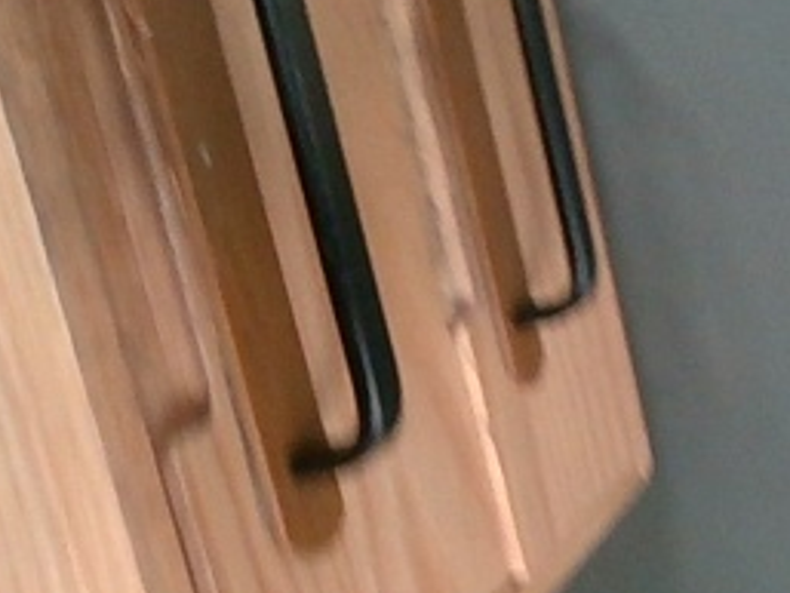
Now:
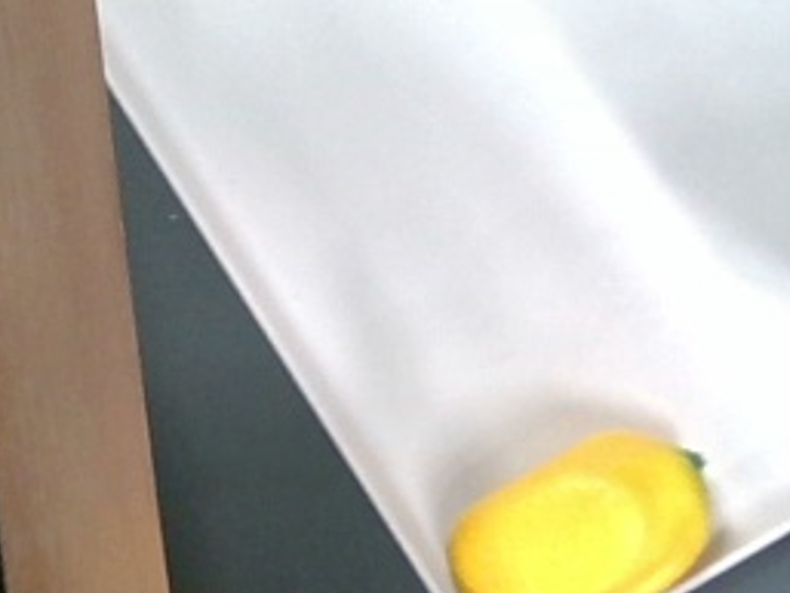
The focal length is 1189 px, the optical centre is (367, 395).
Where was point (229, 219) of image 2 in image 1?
out of view
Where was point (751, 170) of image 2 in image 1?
out of view
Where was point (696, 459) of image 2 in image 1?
out of view
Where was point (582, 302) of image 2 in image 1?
out of view
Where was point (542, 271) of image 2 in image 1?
out of view
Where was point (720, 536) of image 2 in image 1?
out of view
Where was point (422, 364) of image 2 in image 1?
out of view
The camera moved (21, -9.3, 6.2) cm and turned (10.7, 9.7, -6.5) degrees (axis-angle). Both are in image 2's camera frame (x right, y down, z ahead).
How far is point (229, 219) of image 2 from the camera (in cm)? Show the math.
Same point in image 1: out of view, so can't triangulate
Depth ≈ 41.4 cm
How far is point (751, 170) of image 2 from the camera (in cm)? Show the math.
Same point in image 1: out of view, so can't triangulate
Depth ≈ 35.8 cm
